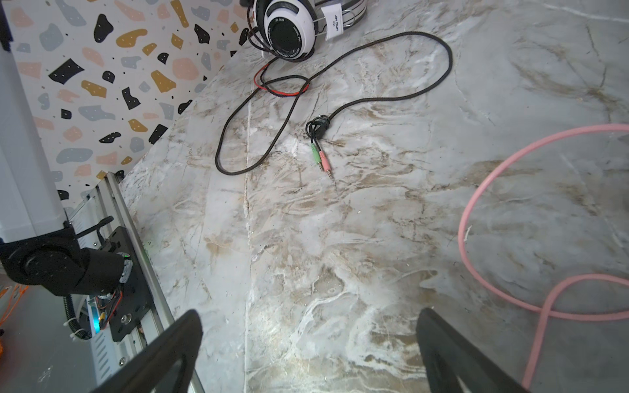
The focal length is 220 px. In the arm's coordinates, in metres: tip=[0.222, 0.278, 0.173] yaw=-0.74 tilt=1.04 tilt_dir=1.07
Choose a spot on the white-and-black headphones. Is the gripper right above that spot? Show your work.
White-and-black headphones: pixel (287, 21)
Where the gripper would land: (367, 326)
Error right in the picture: about -0.061 m
Error up in the picture: about 0.424 m
Picture right, in the arm's axes = (cos(yaw), sin(yaw)) = (cos(-0.74), sin(-0.74)) = (0.738, -0.674)
Picture up, in the arm's axes = (-sin(yaw), cos(yaw)) = (0.674, 0.738)
Move = error right * picture right + error up * picture up = -0.061 * (0.738, -0.674) + 0.424 * (0.674, 0.738) = (0.241, 0.354) m
New position = tip + move = (0.222, 0.278) + (0.241, 0.354) = (0.463, 0.632) m
Distance to move = sqrt(0.241^2 + 0.354^2) = 0.428 m
Lined up (within 0.02 m)? 0.428 >= 0.02, so no
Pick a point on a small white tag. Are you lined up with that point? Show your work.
Small white tag: pixel (335, 23)
Where the gripper would land: (367, 326)
Error right in the picture: about 0.013 m, after correcting for the viewing angle (in raw pixels, the point is left of the landing spot)
Error up in the picture: about 0.435 m
Picture right, in the arm's axes = (cos(yaw), sin(yaw)) = (cos(-0.74), sin(-0.74)) = (0.738, -0.674)
Picture up, in the arm's axes = (-sin(yaw), cos(yaw)) = (0.674, 0.738)
Move = error right * picture right + error up * picture up = 0.013 * (0.738, -0.674) + 0.435 * (0.674, 0.738) = (0.303, 0.312) m
New position = tip + move = (0.222, 0.278) + (0.303, 0.312) = (0.525, 0.590) m
Distance to move = sqrt(0.303^2 + 0.312^2) = 0.435 m
Lined up (within 0.02 m)? 0.435 >= 0.02, so no
